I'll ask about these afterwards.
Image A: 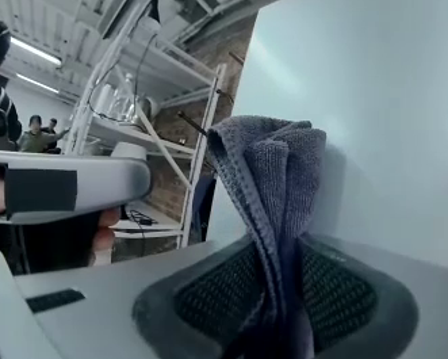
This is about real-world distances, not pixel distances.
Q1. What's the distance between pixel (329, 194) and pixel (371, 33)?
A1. 12.1 cm

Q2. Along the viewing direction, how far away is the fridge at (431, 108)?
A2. 7.1 cm

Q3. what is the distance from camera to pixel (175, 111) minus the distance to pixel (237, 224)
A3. 146.7 cm

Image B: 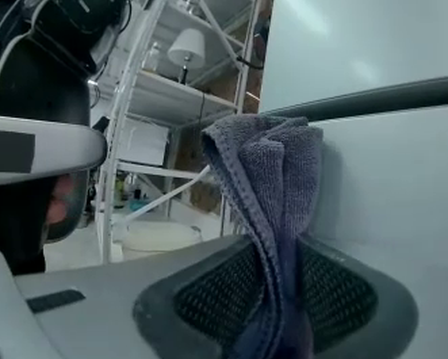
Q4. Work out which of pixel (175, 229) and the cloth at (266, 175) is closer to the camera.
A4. the cloth at (266, 175)

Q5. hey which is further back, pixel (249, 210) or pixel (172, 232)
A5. pixel (172, 232)

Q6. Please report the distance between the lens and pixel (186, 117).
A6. 147.1 cm

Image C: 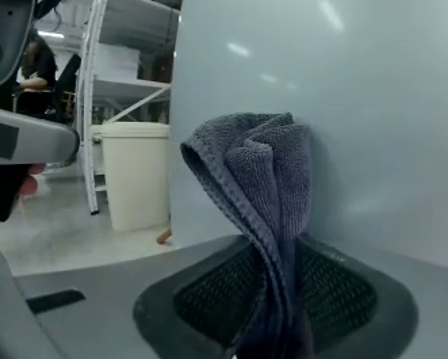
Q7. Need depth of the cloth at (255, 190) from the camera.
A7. 10.1 cm

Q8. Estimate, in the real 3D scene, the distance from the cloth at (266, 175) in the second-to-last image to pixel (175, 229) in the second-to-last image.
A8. 72.2 cm

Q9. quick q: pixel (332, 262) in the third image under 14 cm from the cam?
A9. yep

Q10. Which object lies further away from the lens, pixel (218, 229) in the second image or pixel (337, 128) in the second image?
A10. pixel (218, 229) in the second image

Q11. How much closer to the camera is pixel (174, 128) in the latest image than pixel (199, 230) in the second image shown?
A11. 57.6 cm

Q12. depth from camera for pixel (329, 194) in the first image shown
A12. 11.5 cm

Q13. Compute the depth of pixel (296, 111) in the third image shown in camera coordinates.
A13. 11.0 cm

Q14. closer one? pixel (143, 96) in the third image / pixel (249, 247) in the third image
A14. pixel (249, 247) in the third image

